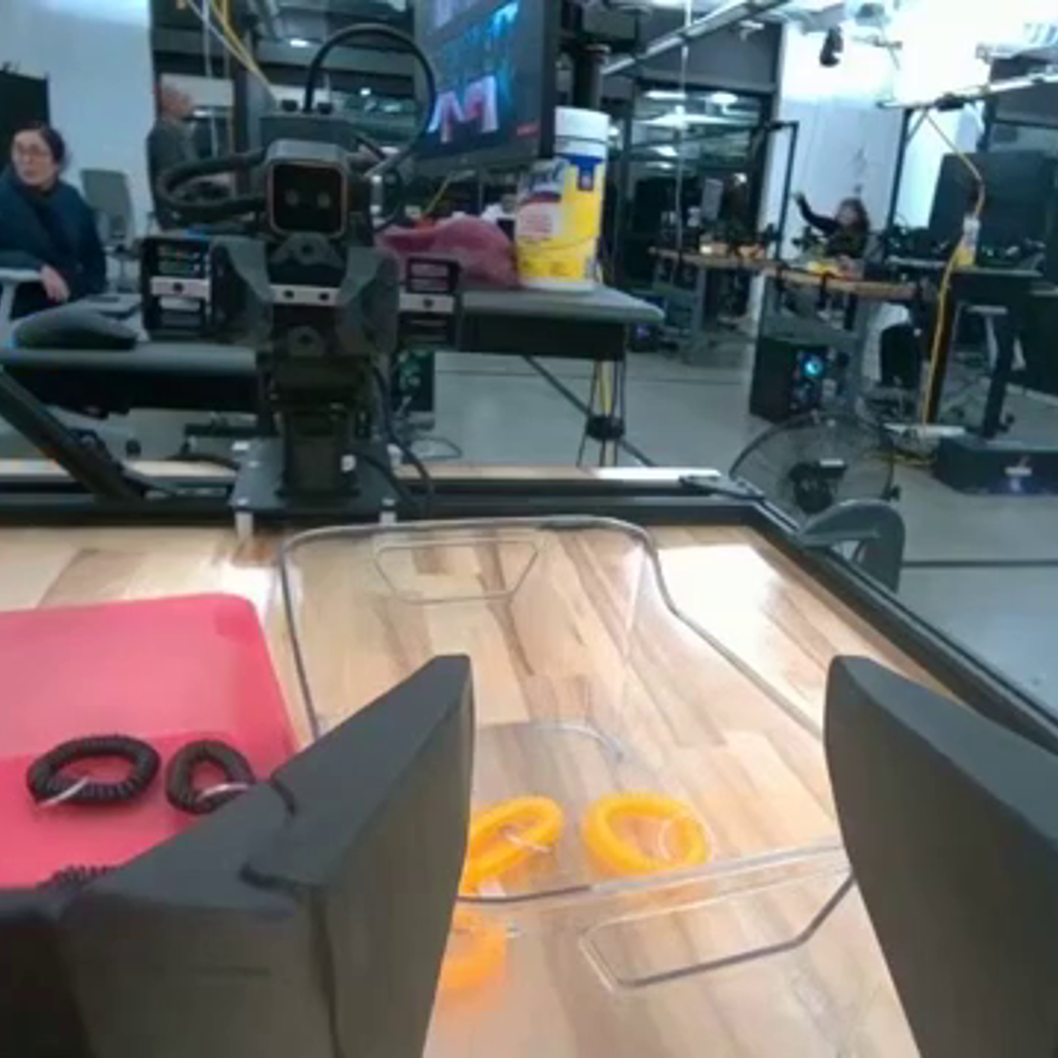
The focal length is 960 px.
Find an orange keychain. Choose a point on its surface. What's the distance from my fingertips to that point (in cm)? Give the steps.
Where the fingertips would meet: at (659, 699), depth ≈ 10.9 cm
Orange keychain: at (677, 853), depth ≈ 38.7 cm
Forward = object depth - fingertip depth = 38.7 - 10.9 = 27.8 cm
Right of the fingertips ≈ 3.4 cm
Down from the fingertips ≈ 11.0 cm
Straight-line distance = √(forward² + right² + down²) = √(27.8² + 3.4² + 11.0²) = 30.1 cm
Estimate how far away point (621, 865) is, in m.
0.379
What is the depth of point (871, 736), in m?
0.093
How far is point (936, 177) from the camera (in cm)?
490.9
